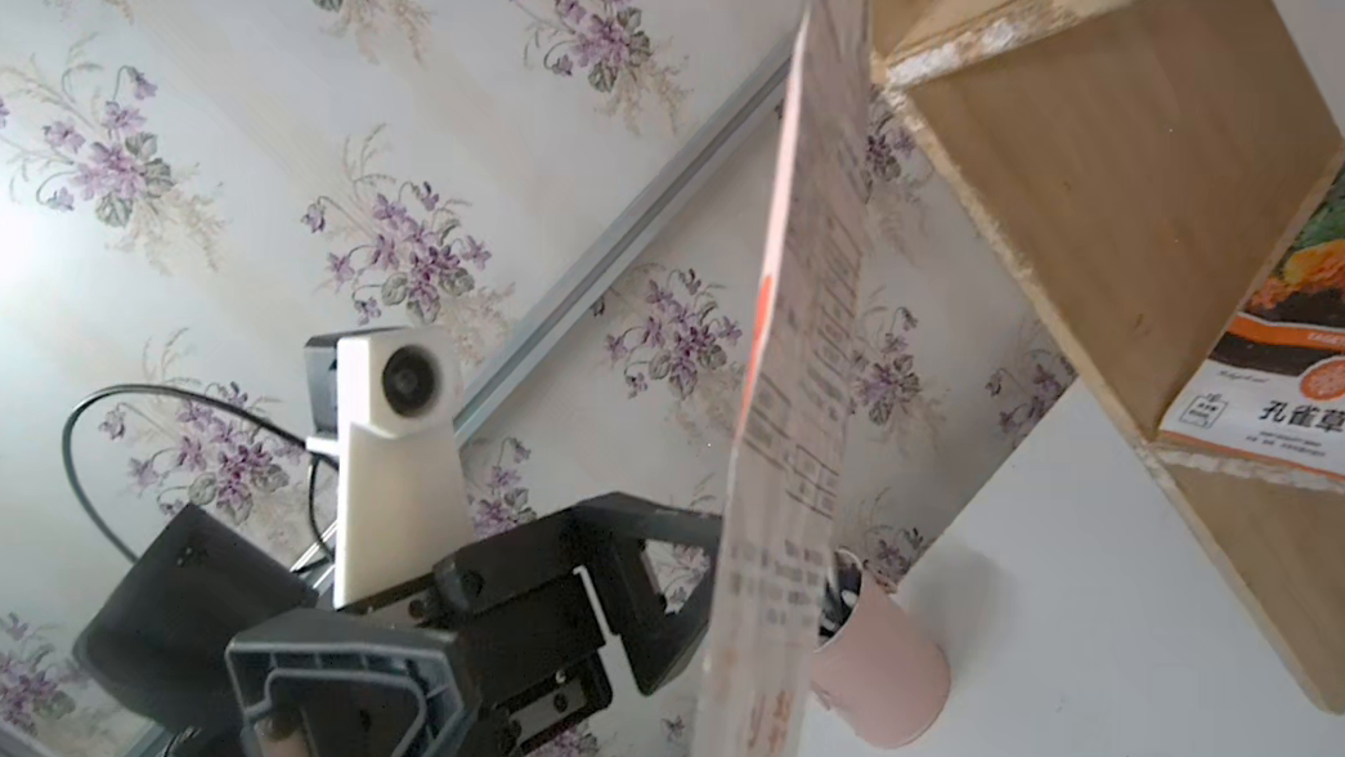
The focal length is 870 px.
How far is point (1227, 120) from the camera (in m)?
0.414
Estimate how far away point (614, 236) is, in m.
0.704
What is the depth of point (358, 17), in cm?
65.5
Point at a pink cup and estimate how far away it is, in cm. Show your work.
Pixel: (881, 682)
Endpoints: (846, 725), (922, 623)
Apparent size = sqrt((922 - 846)^2 + (725 - 623)^2) = 127 px
True size ≈ 9.2 cm
Distance from the camera = focal length * true size / apparent size = 870 * 9.2 / 127 = 63.0 cm
